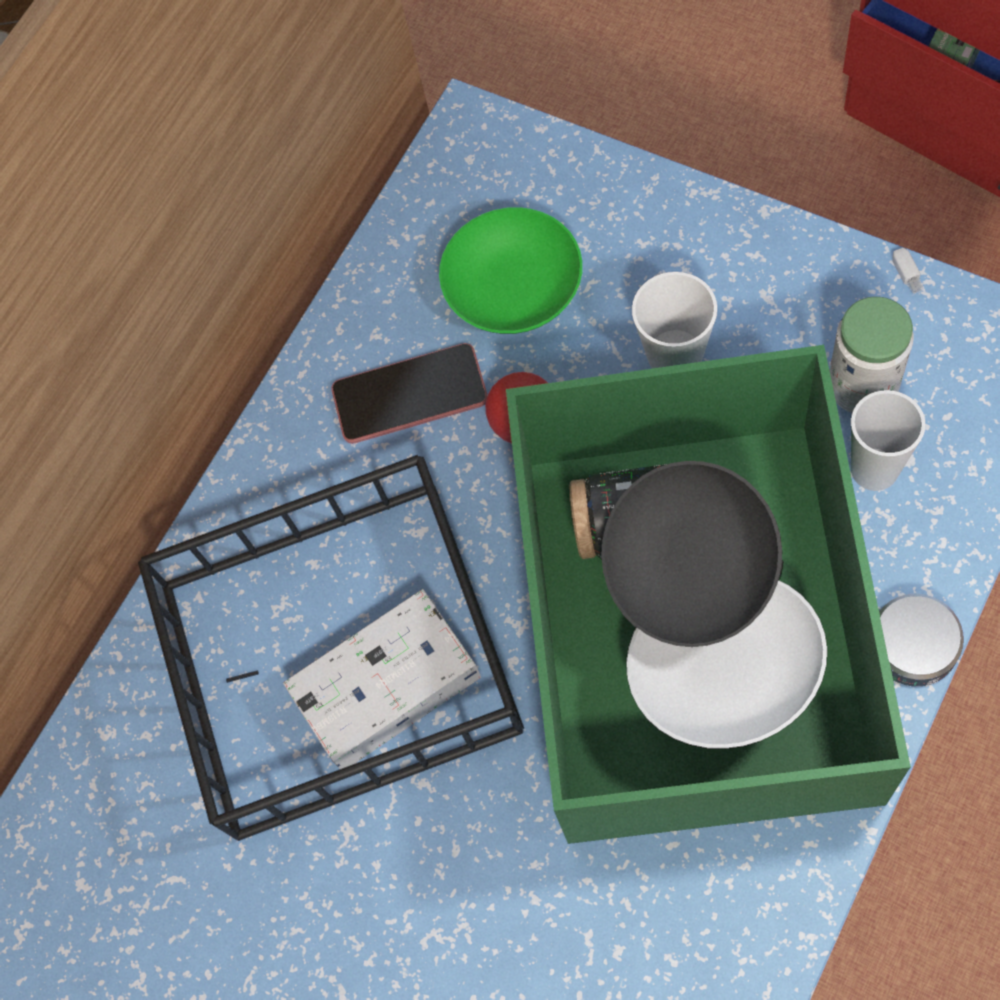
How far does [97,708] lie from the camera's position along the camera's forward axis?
1.551m

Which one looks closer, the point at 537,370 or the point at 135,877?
the point at 135,877

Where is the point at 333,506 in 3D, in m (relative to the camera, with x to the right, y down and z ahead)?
(-0.168, 0.007, 1.545)

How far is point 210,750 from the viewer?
1.506m

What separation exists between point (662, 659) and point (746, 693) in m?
0.086

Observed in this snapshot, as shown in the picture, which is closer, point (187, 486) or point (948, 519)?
point (948, 519)

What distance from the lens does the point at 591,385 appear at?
4.715ft

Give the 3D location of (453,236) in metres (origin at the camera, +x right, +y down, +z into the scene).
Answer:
(-0.051, -0.287, 1.667)

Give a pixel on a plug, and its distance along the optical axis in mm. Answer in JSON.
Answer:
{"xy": [907, 270], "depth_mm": 1617}

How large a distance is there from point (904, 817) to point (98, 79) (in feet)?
5.233

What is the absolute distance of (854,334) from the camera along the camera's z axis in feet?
4.822

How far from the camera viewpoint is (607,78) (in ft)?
9.295

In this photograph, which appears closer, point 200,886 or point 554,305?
point 200,886

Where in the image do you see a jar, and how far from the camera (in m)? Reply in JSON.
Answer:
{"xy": [870, 350], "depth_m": 1.462}

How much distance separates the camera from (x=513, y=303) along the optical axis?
1668mm

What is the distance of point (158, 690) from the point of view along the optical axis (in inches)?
61.06

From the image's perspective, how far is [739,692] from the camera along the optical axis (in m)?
1.410

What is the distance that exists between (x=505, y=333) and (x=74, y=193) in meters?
0.483

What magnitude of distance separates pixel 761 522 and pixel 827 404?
0.129 metres
